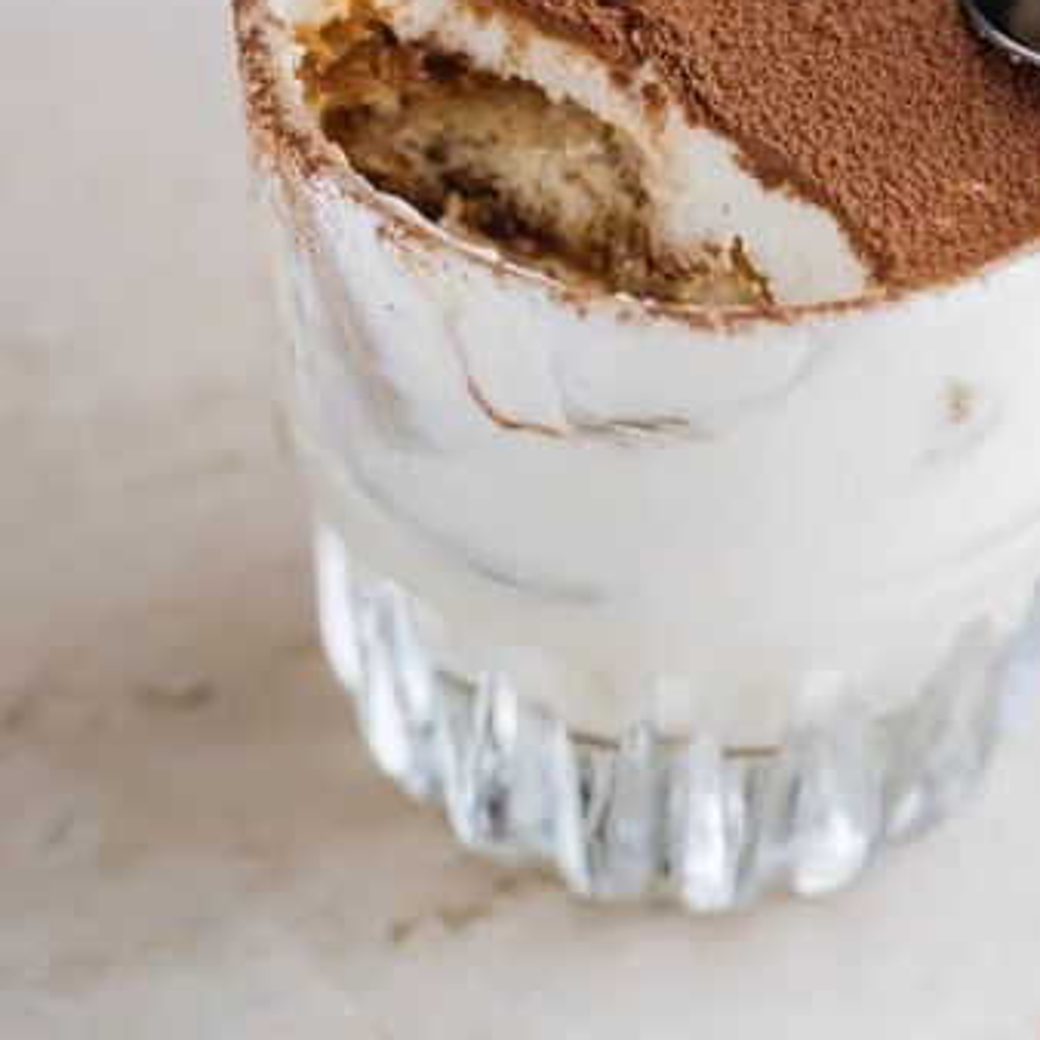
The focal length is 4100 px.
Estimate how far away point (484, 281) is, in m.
0.343
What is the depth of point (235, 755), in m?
0.417
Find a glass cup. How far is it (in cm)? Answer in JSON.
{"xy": [690, 518], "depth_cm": 35.0}
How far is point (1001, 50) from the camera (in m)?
0.369
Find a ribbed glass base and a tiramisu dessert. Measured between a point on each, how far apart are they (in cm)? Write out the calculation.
Ribbed glass base: pixel (656, 776), depth: about 39.2 cm
Tiramisu dessert: pixel (690, 300), depth: about 37.9 cm
Gap across the image: about 4.6 cm
Depth gap = 39.2 - 37.9 = 1.3 cm
Total distance = sqrt(gap across the image^2 + depth gap^2) = sqrt(4.6^2 + 1.3^2) = 4.8 cm
